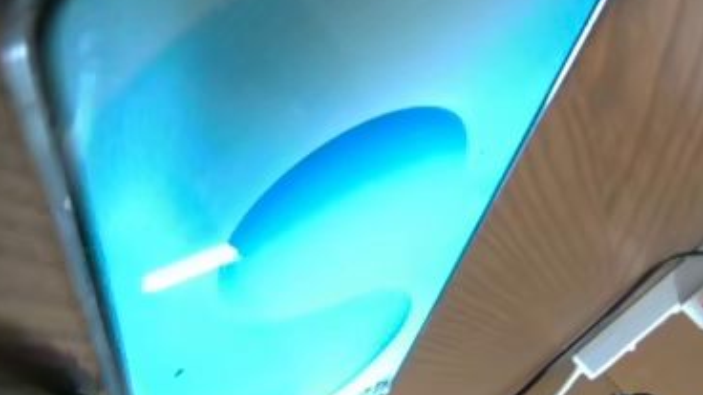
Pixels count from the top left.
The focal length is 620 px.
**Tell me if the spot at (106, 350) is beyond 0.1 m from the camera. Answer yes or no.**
No

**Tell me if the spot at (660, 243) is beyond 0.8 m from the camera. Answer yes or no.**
No

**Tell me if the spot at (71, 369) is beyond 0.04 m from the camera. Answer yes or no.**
Yes

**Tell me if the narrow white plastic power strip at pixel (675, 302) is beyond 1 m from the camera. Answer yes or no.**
No

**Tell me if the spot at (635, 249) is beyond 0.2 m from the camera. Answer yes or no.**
Yes

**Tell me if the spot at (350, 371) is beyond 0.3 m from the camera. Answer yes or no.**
No

